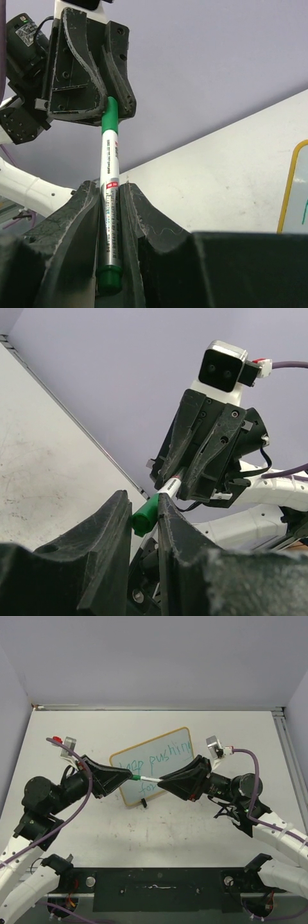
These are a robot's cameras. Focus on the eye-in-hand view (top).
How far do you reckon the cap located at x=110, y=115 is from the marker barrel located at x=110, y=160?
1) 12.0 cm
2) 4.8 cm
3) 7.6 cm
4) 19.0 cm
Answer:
2)
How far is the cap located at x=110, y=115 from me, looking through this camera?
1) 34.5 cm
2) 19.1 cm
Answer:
2)
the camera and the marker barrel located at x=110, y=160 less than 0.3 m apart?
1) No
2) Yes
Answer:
2)
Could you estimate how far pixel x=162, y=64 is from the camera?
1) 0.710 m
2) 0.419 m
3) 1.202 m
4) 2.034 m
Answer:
1)
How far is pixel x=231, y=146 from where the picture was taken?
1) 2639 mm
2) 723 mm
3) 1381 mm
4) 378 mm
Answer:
2)
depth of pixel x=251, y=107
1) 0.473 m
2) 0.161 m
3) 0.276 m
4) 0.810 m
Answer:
4)
